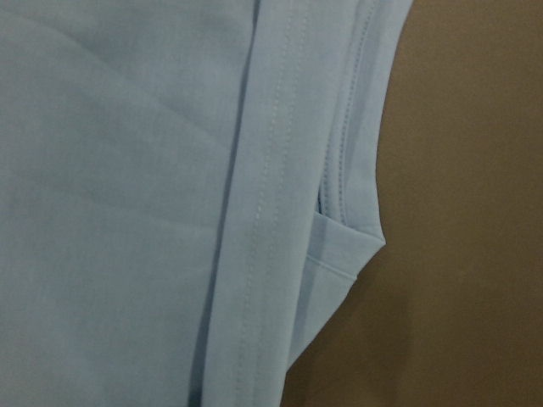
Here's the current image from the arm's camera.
<question>Does the camera see the surface at x=71, y=112 at a greater distance than the surface at x=369, y=147? True or false?</question>
<answer>False.</answer>
